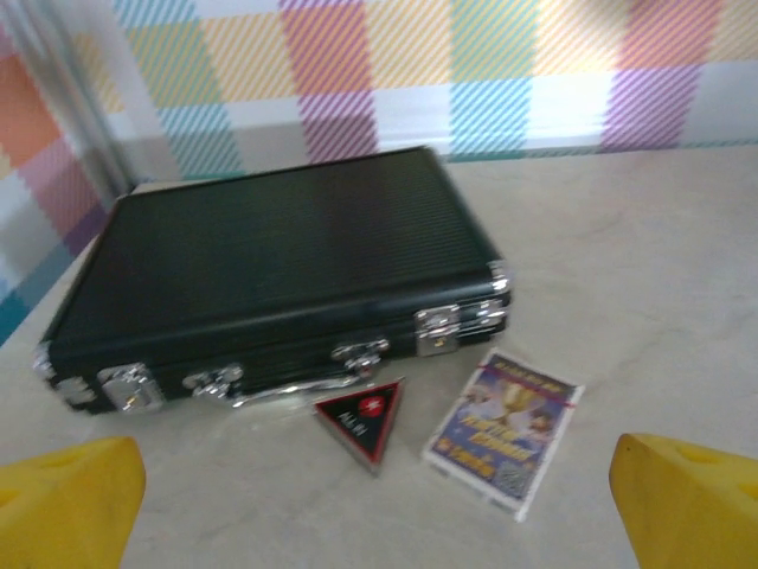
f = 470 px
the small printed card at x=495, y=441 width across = 59 millimetres
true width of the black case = 287 millimetres
